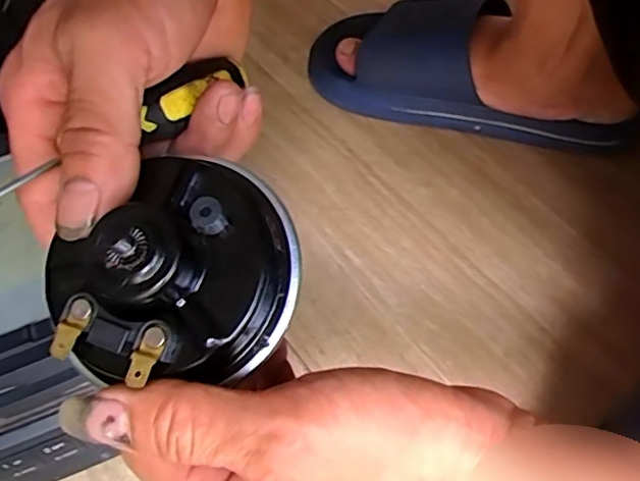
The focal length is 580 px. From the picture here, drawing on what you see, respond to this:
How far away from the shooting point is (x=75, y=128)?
0.604 ft

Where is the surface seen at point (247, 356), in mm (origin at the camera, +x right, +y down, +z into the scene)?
(-24, 38, 193)

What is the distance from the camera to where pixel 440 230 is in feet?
1.450

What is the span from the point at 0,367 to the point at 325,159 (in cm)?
29.2

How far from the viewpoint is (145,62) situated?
19.1cm

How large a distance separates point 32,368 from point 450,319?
0.259 meters

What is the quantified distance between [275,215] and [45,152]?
86mm

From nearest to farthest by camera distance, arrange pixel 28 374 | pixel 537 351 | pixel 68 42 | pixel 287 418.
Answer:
pixel 287 418 → pixel 68 42 → pixel 28 374 → pixel 537 351

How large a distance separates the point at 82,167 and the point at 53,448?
0.201 m

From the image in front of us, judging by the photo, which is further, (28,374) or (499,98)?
(499,98)

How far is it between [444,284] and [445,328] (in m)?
0.035

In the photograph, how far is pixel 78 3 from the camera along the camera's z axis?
18.4cm

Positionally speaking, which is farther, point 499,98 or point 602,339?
point 499,98

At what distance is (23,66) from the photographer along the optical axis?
0.199m

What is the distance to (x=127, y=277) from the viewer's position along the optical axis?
0.562 ft

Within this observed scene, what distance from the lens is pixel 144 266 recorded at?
6.74 inches

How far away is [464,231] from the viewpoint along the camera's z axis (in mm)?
439

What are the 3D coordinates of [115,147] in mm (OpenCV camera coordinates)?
(-65, -30, 185)

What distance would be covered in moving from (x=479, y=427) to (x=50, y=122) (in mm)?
175

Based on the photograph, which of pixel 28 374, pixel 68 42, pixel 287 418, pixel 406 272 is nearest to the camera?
pixel 287 418

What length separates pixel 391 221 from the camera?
17.73 inches

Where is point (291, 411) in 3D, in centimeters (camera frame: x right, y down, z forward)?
(-0.7, 4.5, 15.5)

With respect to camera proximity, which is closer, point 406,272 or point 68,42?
point 68,42
